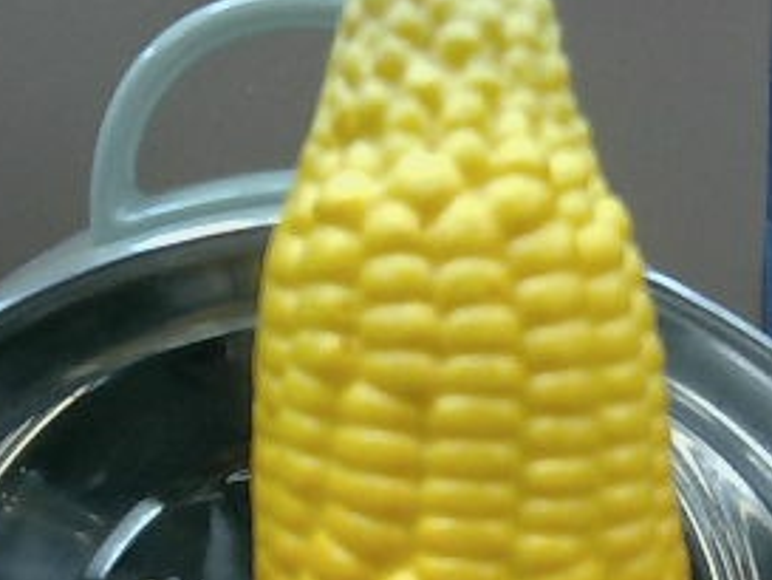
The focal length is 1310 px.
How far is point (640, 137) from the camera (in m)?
0.340
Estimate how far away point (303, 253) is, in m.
0.117
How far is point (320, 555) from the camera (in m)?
0.119
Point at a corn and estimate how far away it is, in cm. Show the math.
Location: (473, 575)
Opposite edges: (256, 474), (669, 452)
Span in pixels = √((669 − 256)² + (474 − 452)²) = 414 px
Real span ≈ 3.9 cm
Distance = focal length × real span ÷ span in pixels = 1310 × 3.9 ÷ 414 = 12.3 cm
